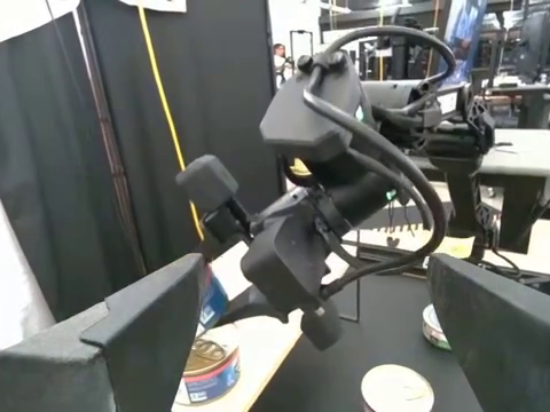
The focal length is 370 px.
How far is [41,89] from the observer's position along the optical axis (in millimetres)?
1234

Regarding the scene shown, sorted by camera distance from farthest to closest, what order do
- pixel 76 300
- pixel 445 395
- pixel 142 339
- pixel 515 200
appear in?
1. pixel 76 300
2. pixel 515 200
3. pixel 445 395
4. pixel 142 339

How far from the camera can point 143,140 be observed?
5.678 ft

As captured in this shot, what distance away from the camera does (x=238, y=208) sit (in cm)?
30.3

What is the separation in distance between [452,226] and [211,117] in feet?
4.804

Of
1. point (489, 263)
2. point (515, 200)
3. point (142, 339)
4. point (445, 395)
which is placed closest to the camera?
point (142, 339)

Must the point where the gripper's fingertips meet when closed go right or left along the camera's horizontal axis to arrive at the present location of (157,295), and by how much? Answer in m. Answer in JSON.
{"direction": "left", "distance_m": 0.036}

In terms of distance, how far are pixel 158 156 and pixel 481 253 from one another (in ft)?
4.880

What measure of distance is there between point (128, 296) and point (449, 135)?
0.506 meters

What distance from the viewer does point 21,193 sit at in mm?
1133

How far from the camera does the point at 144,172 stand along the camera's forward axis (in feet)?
5.817

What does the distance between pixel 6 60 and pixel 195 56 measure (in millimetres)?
827

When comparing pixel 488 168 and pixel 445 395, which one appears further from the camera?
pixel 488 168

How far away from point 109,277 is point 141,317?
174.3 centimetres

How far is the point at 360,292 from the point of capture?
76.8 centimetres

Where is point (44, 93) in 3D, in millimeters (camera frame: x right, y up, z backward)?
(-773, 378, -1244)

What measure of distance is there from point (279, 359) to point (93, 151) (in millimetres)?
1392

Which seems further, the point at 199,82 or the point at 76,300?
the point at 199,82

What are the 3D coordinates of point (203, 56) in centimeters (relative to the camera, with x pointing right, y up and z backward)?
(-34.2, 71.4, -177.9)

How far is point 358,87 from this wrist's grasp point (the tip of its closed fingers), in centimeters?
17.3

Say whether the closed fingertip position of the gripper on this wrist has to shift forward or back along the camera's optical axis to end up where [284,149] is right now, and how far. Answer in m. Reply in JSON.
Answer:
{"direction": "forward", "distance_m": 0.142}

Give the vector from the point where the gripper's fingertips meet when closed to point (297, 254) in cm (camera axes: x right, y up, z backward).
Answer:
(0.4, -1.4, -14.9)

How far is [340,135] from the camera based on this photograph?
225 millimetres

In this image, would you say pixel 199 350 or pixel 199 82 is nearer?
pixel 199 350

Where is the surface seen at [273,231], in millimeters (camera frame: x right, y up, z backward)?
(-1, -18, -262)

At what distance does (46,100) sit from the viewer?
1.256 metres

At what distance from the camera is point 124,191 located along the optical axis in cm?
172.5
